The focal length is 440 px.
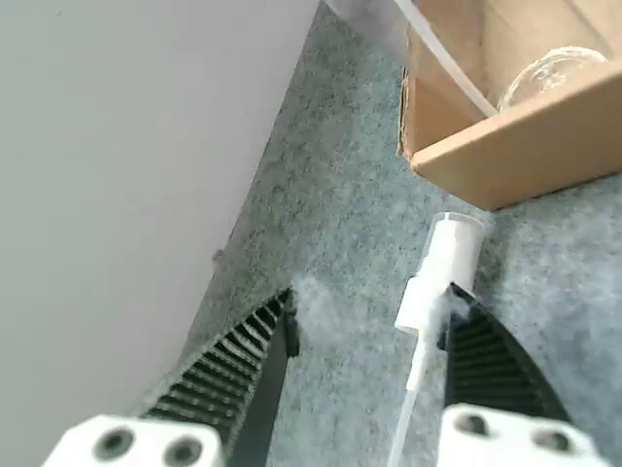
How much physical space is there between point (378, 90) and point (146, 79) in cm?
15.9

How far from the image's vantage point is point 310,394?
19.7 cm

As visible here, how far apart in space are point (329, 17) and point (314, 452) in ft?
0.97

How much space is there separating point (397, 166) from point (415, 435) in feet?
0.38

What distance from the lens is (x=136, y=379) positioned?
0.32 metres

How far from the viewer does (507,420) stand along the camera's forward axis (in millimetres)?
73

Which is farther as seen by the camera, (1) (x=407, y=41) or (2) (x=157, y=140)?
(2) (x=157, y=140)

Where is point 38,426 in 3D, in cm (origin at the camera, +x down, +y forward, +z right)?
(12.7, 28.8, -17.9)

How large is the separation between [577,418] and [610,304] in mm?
31

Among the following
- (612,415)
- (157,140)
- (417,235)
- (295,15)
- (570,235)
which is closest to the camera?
(612,415)

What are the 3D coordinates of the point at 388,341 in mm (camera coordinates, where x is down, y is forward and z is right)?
(42, 173, 30)

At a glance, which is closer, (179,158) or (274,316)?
(274,316)

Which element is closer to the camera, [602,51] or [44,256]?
[602,51]

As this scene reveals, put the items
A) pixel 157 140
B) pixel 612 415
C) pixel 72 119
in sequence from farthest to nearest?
pixel 157 140
pixel 72 119
pixel 612 415

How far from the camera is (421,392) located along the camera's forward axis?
0.15m

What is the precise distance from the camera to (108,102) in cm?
28.7

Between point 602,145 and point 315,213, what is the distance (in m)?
0.15

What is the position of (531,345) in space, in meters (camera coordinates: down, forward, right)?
(0.033, 0.129, 0.064)

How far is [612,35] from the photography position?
5.57 inches

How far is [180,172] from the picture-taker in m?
0.32

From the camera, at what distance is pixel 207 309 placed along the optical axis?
0.32 m

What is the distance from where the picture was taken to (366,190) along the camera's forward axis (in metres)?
0.22

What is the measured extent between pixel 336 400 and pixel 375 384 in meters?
0.02
